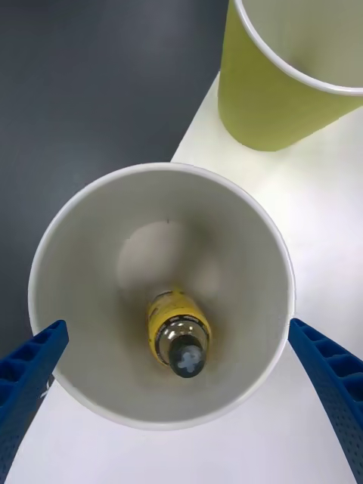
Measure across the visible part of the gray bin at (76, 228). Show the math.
Physical span ≈ 20.6 cm
Opposite edges: (104, 176), (221, 413)
Span in the image = sqrt((221 - 104)^2 + (413 - 176)^2) = 264 px
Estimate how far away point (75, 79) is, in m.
0.46
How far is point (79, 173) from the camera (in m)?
0.46
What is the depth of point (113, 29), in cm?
46.5
